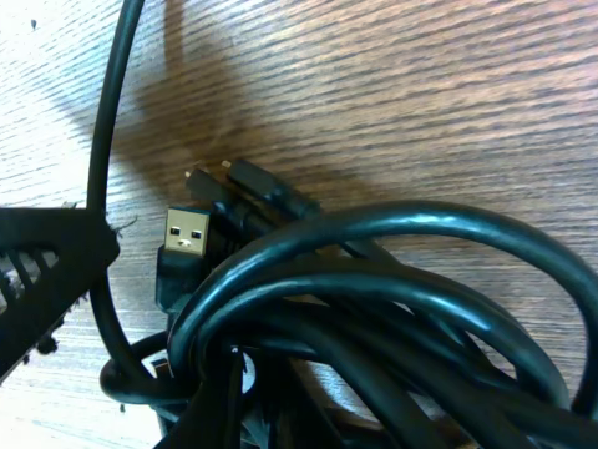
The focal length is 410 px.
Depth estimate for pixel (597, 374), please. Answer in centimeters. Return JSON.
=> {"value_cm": 9.5}
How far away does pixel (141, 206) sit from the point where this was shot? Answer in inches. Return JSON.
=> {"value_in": 5.9}
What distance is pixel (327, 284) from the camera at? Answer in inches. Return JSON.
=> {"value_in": 2.9}
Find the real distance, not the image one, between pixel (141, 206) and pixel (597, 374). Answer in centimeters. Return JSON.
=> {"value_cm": 14.2}
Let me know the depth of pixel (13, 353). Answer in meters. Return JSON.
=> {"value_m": 0.086}
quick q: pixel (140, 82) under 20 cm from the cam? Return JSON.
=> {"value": true}
